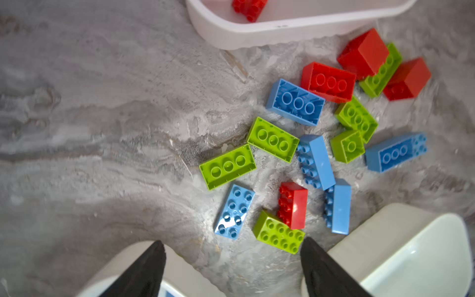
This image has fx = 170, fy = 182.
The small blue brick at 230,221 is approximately 3.3 centimeters in width.
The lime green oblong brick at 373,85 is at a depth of 22.8 centimeters.
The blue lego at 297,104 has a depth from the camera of 20.3 centimeters.
